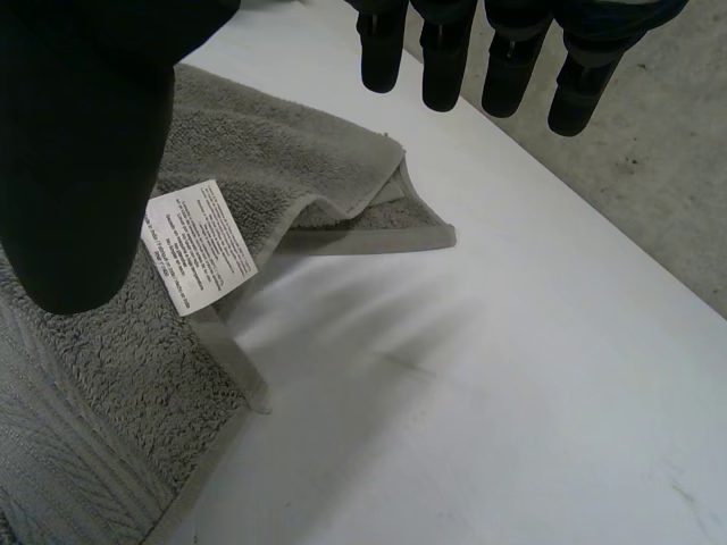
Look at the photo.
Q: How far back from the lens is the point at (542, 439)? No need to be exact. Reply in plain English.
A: That's 0.27 m.
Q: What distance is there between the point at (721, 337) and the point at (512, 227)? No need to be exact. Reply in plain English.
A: Estimated: 0.31 m.
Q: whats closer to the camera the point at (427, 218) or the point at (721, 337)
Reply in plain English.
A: The point at (427, 218) is the nearer one.
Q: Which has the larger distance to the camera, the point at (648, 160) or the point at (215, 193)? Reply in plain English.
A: The more distant is the point at (648, 160).
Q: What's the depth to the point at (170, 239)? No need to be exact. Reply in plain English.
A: 0.17 m.
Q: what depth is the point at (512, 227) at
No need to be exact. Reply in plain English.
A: It's about 0.46 m away.
